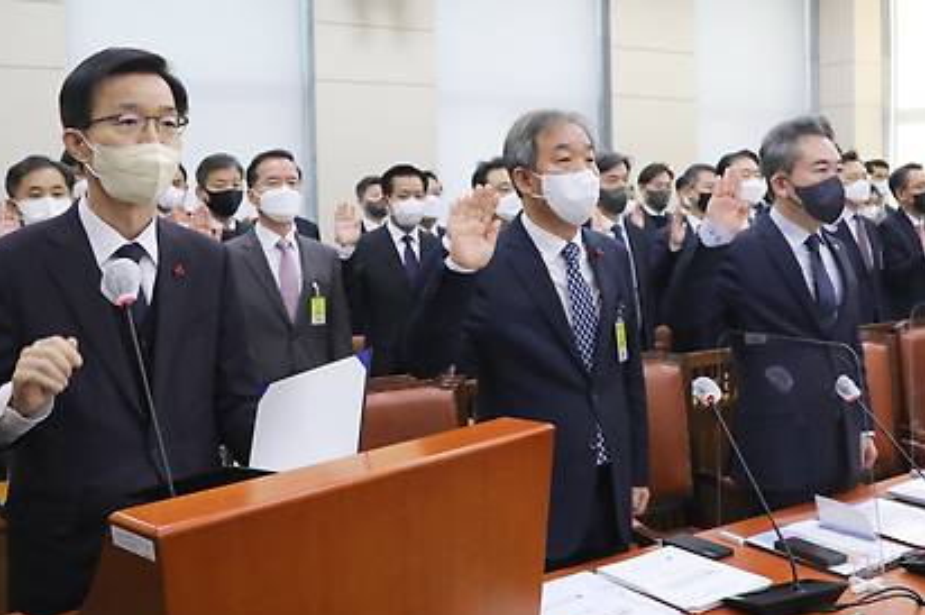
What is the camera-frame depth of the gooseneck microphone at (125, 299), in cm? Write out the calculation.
Edges: (126, 257), (163, 492)
Physical span across the view ≈ 30.7 cm
Apparent span = √((163 − 126)² + (492 − 257)²) = 238 px
Focal length ≈ 1130 px
Distance = focal length × physical span ÷ apparent span = 1130 × 30.7 ÷ 238 = 145.8 cm
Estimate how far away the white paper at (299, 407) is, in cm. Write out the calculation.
Edges: (255, 416), (362, 416)
Physical span across the view ≈ 13.8 cm
Apparent span = 362 − 255 = 107 px
Distance = focal length × physical span ÷ apparent span = 1130 × 13.8 ÷ 107 = 145.7 cm
